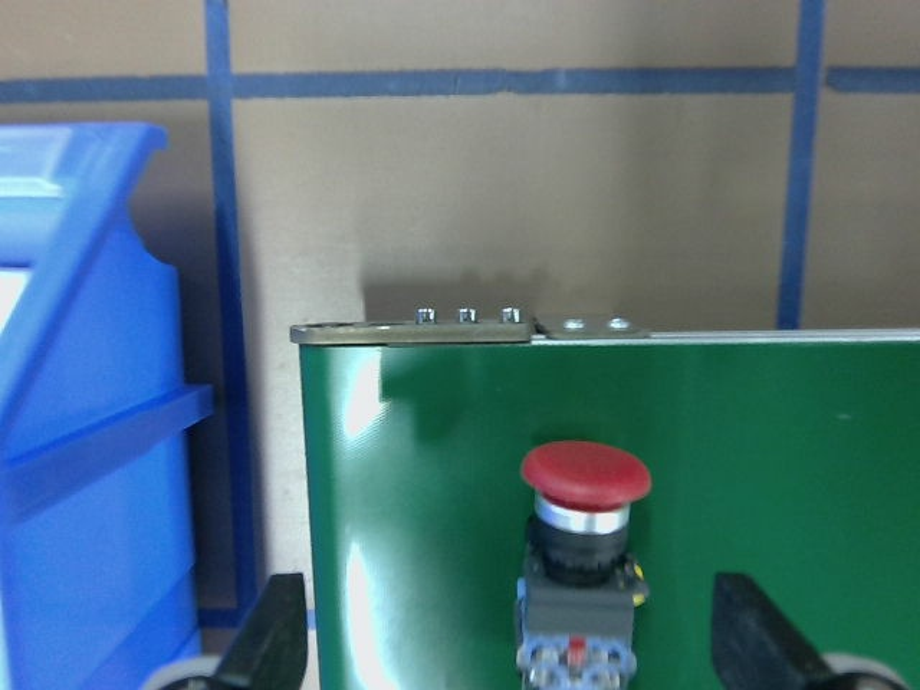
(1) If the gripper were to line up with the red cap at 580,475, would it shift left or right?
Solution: Easy: right.
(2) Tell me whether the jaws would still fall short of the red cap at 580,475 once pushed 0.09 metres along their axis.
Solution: No.
